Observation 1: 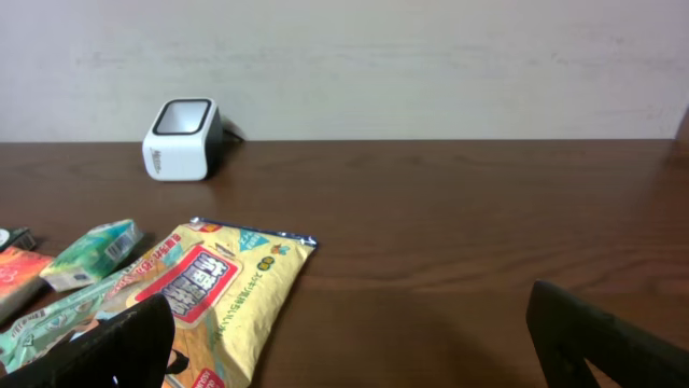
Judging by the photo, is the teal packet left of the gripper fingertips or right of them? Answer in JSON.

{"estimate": "left"}

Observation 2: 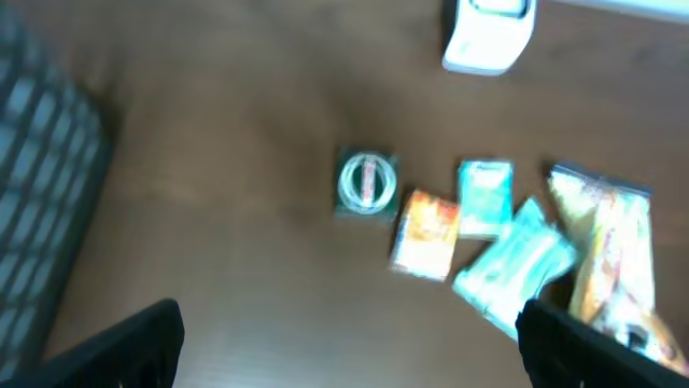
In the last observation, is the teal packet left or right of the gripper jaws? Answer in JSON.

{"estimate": "right"}

